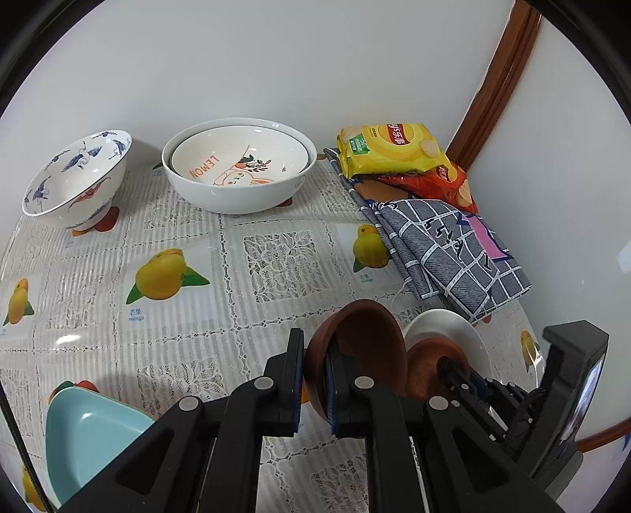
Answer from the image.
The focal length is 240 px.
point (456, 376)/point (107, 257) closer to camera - point (456, 376)
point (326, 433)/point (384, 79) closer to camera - point (326, 433)
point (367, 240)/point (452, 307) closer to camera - point (452, 307)
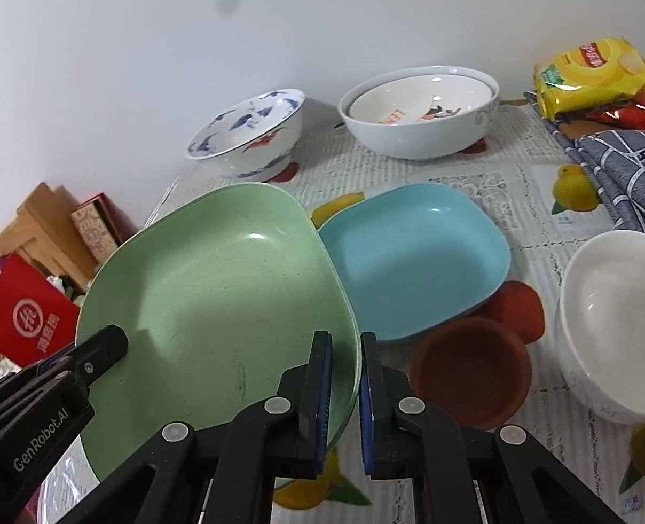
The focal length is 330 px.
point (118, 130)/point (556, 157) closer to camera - point (556, 157)
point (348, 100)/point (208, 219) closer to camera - point (208, 219)
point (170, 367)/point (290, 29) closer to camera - point (170, 367)
